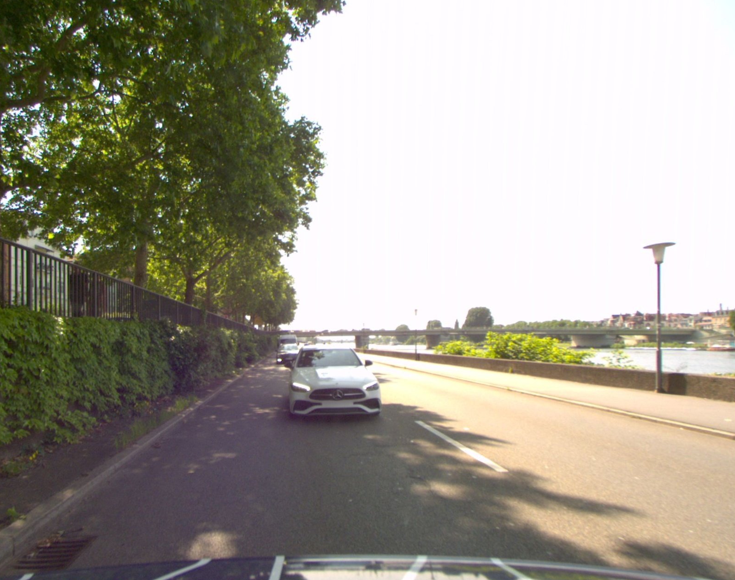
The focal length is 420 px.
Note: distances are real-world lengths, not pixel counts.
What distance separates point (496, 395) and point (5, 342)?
40.9ft

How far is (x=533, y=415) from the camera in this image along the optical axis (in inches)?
385

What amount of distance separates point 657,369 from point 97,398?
532 inches

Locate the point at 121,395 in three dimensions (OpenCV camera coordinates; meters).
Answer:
(-4.84, 2.03, 7.28)

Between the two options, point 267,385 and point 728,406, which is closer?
point 728,406

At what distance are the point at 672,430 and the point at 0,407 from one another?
34.9 ft

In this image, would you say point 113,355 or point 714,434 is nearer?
point 113,355

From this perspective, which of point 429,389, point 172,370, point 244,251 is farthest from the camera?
point 244,251

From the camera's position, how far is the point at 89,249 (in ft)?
83.1

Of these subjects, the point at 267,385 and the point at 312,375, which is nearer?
the point at 312,375

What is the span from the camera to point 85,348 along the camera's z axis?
577cm

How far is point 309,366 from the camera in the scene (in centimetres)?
1072

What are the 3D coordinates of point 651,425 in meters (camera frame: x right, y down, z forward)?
(5.21, 2.65, 8.99)

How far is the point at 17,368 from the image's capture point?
430 centimetres

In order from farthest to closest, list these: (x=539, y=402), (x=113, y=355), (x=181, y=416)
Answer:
1. (x=539, y=402)
2. (x=181, y=416)
3. (x=113, y=355)

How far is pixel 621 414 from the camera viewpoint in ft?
32.5

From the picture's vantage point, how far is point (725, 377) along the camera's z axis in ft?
38.1

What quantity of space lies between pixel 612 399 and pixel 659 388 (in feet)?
4.80

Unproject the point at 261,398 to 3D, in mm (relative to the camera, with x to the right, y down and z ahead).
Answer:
(-3189, 3189, 11798)

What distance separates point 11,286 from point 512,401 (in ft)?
38.0

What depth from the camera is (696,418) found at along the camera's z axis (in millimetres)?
9579

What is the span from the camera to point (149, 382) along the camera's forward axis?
28.9 feet

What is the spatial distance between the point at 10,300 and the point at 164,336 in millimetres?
5638
